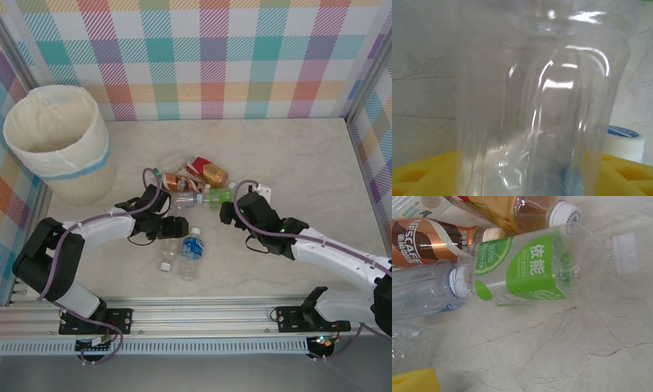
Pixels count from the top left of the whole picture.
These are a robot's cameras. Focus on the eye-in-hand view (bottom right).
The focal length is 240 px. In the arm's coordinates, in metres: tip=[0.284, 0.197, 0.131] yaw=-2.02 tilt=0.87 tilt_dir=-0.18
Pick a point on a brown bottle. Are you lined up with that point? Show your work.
Brown bottle: pixel (416, 245)
Spot straight below the gripper: (598, 380)
Gap right in the image ~ -0.173 m
Gap up in the image ~ 0.138 m
Image right, in the arm's axes = (cos(yaw), sin(yaw)) = (cos(-2.02), sin(-2.02)) = (-0.434, -0.901)
Image up, in the arm's axes = (-sin(yaw), cos(yaw)) = (0.901, -0.434)
Move = gap right * image right + gap up * image up = -0.173 * (-0.434, -0.901) + 0.138 * (0.901, -0.434) = (0.199, 0.096) m
Target = tip + move = (0.284, 0.197) + (0.199, 0.096) = (0.483, 0.293) m
Distance to move = sqrt(0.199**2 + 0.096**2) = 0.221 m
Lined up (within 0.02 m)? 0.221 >= 0.02, so no
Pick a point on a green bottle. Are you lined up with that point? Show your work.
Green bottle: pixel (536, 269)
Spot straight below the gripper: (598, 380)
Gap right in the image ~ -0.032 m
Gap up in the image ~ 0.083 m
Image right, in the arm's axes = (cos(yaw), sin(yaw)) = (cos(-2.02), sin(-2.02)) = (-0.434, -0.901)
Image up, in the arm's axes = (-sin(yaw), cos(yaw)) = (0.901, -0.434)
Move = gap right * image right + gap up * image up = -0.032 * (-0.434, -0.901) + 0.083 * (0.901, -0.434) = (0.089, -0.007) m
Target = tip + move = (0.284, 0.197) + (0.089, -0.007) = (0.373, 0.190) m
Distance to move = sqrt(0.089**2 + (-0.007)**2) = 0.089 m
Lined up (within 0.02 m)? 0.089 >= 0.02, so no
